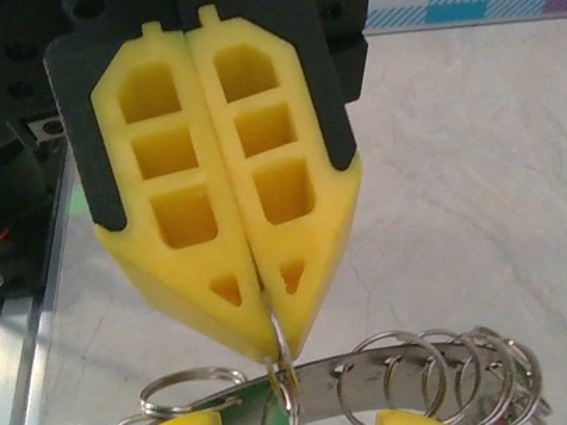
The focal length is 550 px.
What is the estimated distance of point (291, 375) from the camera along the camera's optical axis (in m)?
0.10

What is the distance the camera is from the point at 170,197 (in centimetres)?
9.8

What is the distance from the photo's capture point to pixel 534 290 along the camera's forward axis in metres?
0.41

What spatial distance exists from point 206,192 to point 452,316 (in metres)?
0.34

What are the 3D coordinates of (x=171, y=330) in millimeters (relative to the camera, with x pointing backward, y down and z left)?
(-392, 85, 80)

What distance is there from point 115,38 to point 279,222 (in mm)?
46

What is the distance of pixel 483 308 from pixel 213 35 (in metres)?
0.35

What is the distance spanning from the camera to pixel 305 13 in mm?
107

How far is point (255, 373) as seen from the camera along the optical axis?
1.214 ft

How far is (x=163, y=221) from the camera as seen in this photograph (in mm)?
100

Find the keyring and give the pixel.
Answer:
(387, 371)

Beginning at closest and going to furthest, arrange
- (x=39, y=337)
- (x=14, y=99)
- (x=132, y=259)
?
(x=132, y=259), (x=14, y=99), (x=39, y=337)

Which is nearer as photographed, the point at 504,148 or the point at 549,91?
the point at 504,148

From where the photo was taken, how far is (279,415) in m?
0.11

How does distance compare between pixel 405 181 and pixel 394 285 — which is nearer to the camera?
pixel 394 285

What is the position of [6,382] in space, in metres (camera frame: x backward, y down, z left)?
(-0.367, 0.115, 0.187)

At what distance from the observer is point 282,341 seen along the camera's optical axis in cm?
9.7

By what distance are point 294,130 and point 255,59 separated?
1.6 centimetres
